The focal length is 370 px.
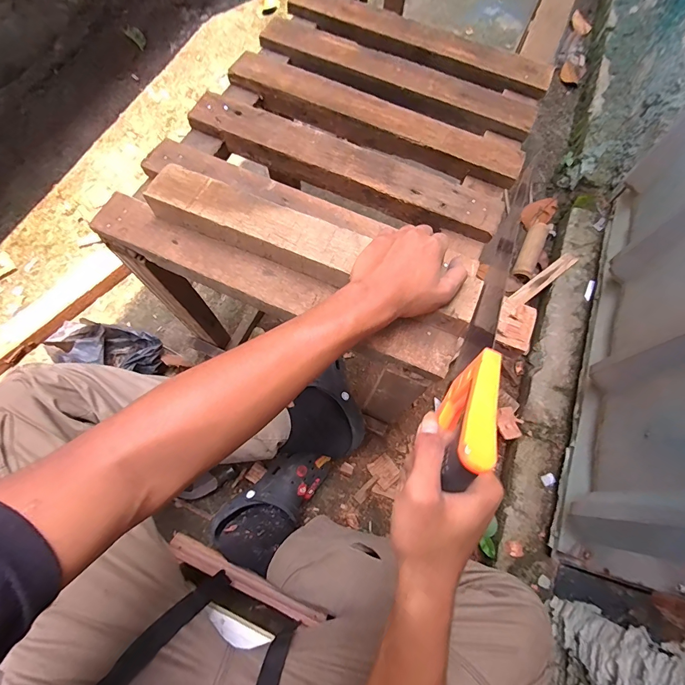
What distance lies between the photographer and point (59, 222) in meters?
0.96

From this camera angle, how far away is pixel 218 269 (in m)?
0.44

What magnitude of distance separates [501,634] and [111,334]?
2.829 feet

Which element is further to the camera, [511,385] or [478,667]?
[511,385]

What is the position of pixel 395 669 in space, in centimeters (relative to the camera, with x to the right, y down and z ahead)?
(3.6, 22.1, 25.2)

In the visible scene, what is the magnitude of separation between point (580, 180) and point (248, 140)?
0.92 m

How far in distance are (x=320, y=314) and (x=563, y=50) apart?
165.1 centimetres

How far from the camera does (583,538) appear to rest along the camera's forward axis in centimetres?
60.0

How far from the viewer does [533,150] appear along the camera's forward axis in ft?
3.79

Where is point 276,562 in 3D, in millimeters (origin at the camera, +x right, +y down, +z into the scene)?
(-106, 352, 598)

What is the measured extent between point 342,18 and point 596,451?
2.832 feet

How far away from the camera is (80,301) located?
0.86 meters

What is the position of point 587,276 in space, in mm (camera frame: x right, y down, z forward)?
(586, -157, 894)

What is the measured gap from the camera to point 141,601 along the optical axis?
42.9 centimetres

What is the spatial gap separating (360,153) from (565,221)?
0.73 m

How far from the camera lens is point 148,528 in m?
0.46

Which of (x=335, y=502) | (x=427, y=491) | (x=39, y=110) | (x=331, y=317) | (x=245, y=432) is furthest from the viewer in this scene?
(x=39, y=110)

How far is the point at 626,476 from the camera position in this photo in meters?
0.55

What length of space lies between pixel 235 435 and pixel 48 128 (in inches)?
50.96

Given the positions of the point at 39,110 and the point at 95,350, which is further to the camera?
the point at 39,110

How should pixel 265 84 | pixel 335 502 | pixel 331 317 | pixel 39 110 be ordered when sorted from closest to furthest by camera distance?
pixel 331 317 → pixel 265 84 → pixel 335 502 → pixel 39 110

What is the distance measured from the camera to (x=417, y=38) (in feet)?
2.02
